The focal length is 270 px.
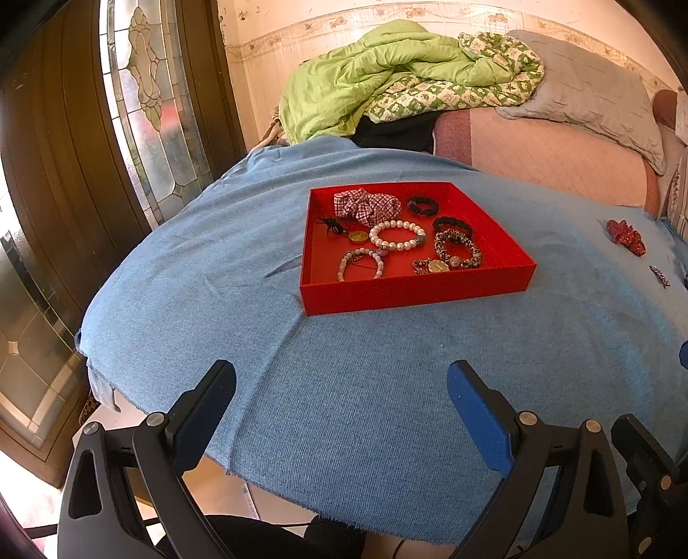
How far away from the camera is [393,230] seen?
338 millimetres

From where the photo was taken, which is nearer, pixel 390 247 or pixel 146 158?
pixel 390 247

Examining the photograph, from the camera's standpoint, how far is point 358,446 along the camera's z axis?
0.495 feet

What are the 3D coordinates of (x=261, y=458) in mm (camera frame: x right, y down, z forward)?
(-56, 118, 150)

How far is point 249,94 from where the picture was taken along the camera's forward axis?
94.7 centimetres

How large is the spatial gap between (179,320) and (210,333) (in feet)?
0.171

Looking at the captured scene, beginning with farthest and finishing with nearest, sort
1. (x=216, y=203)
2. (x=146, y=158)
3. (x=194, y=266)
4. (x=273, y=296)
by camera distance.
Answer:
(x=146, y=158)
(x=216, y=203)
(x=194, y=266)
(x=273, y=296)

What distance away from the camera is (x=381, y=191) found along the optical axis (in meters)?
0.395

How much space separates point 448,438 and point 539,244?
30.5 centimetres

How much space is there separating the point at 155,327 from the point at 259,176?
1.449 ft

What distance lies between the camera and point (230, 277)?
0.967 ft

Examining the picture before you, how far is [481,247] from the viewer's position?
29.9 cm

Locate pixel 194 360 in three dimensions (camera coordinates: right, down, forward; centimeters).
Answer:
(-13.7, 6.8, 21.2)

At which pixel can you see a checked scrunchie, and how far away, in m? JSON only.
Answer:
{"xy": [366, 207], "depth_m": 0.339}

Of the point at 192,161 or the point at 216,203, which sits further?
the point at 192,161

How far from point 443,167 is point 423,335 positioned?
1.694 feet

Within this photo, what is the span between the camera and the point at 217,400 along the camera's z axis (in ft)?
0.284

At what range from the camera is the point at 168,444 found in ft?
0.182
